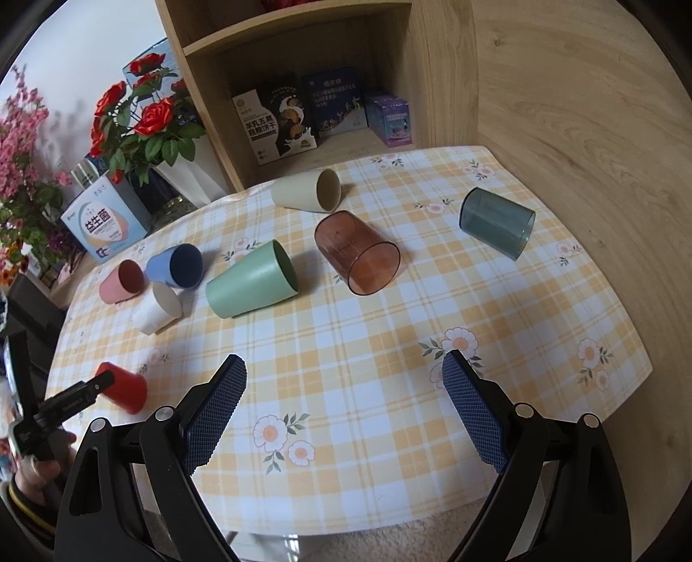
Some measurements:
Is it the case that the spot at pixel (205, 165) is closer to the camera than the spot at pixel (356, 458)? (yes/no)
No.

how much deeper in the frame is the spot at pixel (184, 305) than the spot at pixel (386, 492)
(Unit: centimeters) Number only.
18.6

Looking at this photo, what's the depth of the spot at pixel (172, 254) in centimeters? Number only.
33.5

In three-dimensional space, how far apart are the spot at pixel (356, 458) and the spot at pixel (333, 192) in centimeters? Number only.
38.2

The spot at pixel (183, 326): less than 10 centimeters from camera? (yes/no)
No.

Quick one: depth of the spot at pixel (333, 192) in centimeters? Number only.
42.5

Find the distance between the spot at pixel (183, 326) and the spot at pixel (205, 165). (Unit: centimeters) Number only.
33.6

Work out how far the spot at pixel (184, 305) is from the spot at pixel (172, 254). (Unit: centimeters) Number only.
8.2

